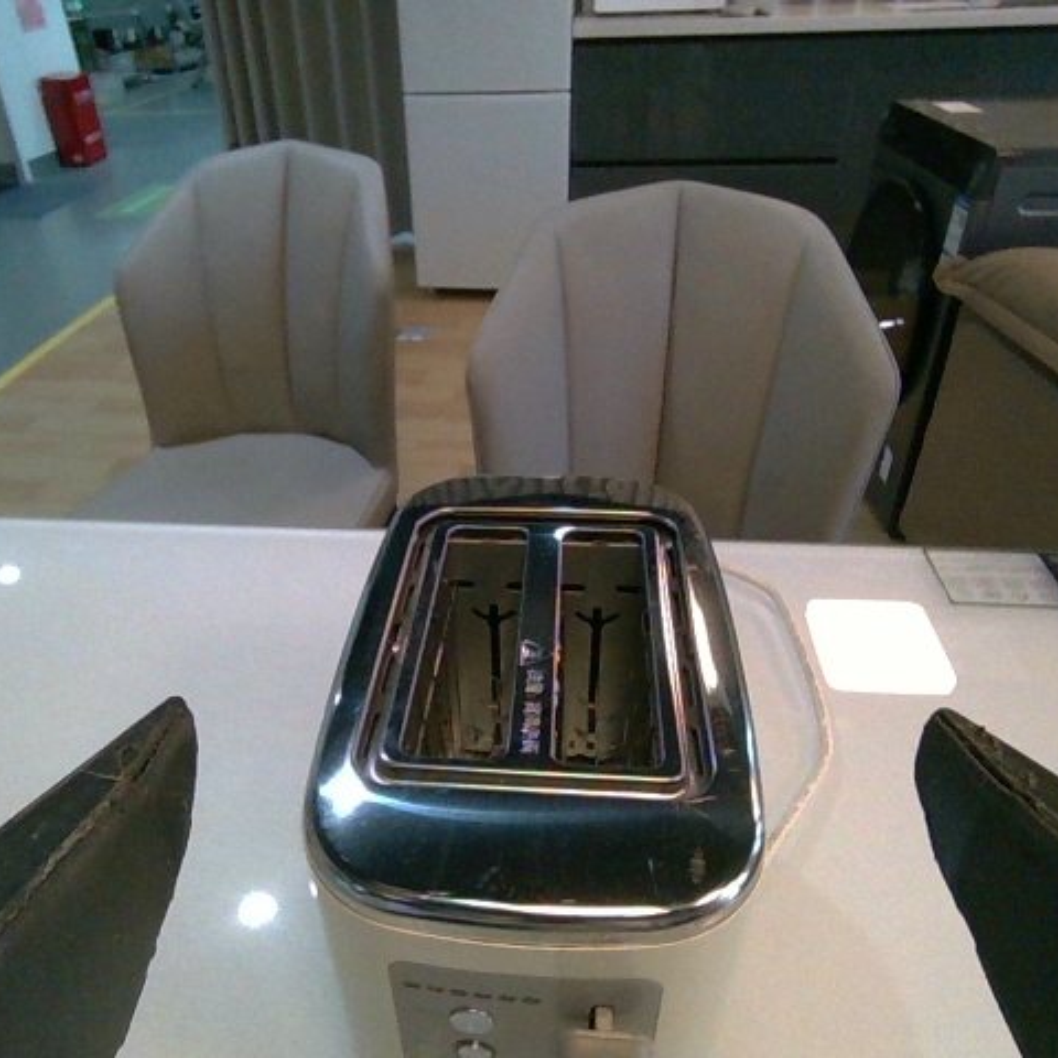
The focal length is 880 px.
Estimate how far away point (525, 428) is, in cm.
106.2
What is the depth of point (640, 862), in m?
0.26
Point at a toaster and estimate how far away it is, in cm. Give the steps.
Position in the image: (534, 814)
Edge pixels: (311, 768), (757, 768)
Size in the image = 757 - 311 = 446 px
Real size ~ 15.0 cm
Distance from the camera = focal length * real size / size in the image = 880 * 15.0 / 446 = 29.6 cm
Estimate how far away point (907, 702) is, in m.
0.58
